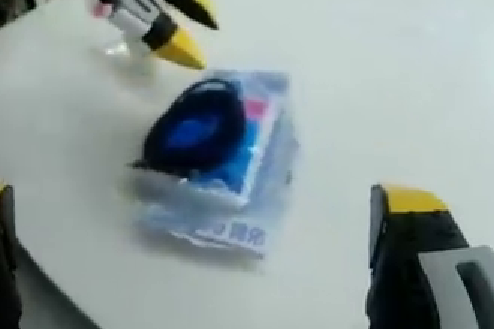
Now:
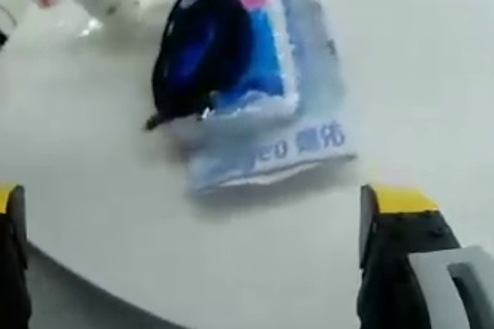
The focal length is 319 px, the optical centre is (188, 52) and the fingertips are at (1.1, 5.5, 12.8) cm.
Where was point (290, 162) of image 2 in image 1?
[220, 239]
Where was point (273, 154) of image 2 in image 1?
[212, 229]
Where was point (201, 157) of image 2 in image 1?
[158, 205]
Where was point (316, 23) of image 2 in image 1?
[289, 154]
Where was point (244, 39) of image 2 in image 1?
[233, 141]
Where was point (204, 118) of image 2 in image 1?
[179, 183]
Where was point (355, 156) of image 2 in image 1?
[263, 257]
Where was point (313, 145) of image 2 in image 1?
[241, 236]
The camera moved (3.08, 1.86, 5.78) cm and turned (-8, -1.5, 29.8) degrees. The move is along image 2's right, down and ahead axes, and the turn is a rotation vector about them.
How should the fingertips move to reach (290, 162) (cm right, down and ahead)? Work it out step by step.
In image 1: (220, 239)
Lens distortion: too large to triangulate
Depth ~ 16.1 cm
Right of the camera ~ 5.5 cm
Down from the camera ~ 6.0 cm
From the fingertips = (right, down, depth) - fingertips = (5.5, 6.0, 16.1) - (1.1, 5.5, 12.8) = (4.4, 0.5, 3.3) cm
Between the fingers? no
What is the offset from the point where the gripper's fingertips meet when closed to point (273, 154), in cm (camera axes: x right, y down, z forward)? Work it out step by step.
In image 1: (212, 229)
Lens distortion: too large to triangulate
Depth ~ 16.8 cm
Right of the camera ~ 4.7 cm
Down from the camera ~ 5.7 cm
From the fingertips = (right, down, depth) - fingertips = (4.7, 5.7, 16.8) - (1.1, 5.5, 12.8) = (3.6, 0.2, 4.0) cm
Between the fingers? no
